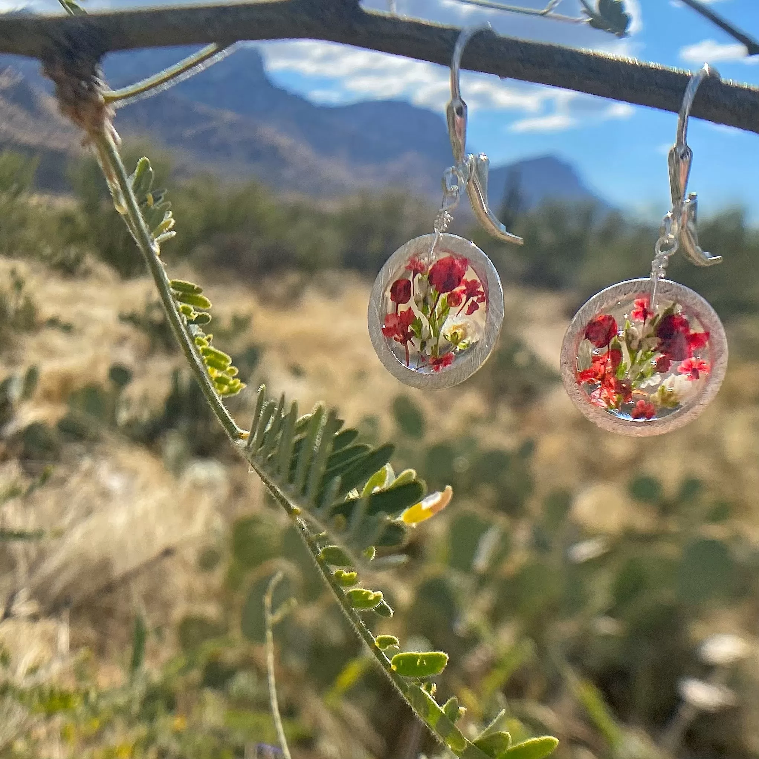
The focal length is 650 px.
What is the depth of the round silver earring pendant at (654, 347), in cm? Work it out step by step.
Opposite edges: (560, 356), (727, 356)
Physical span ≈ 2.3 cm
Apparent span = 727 − 560 = 167 px
Distance from the camera = focal length × physical span / apparent span = 650 × 2.3 / 167 = 9.0 cm
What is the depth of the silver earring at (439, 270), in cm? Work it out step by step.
Opposite edges: (487, 25), (377, 351)
Physical span ≈ 4.7 cm
Apparent span = √((487 − 377)² + (351 − 25)²) = 344 px
Distance from the camera = focal length × physical span / apparent span = 650 × 4.7 / 344 = 8.9 cm
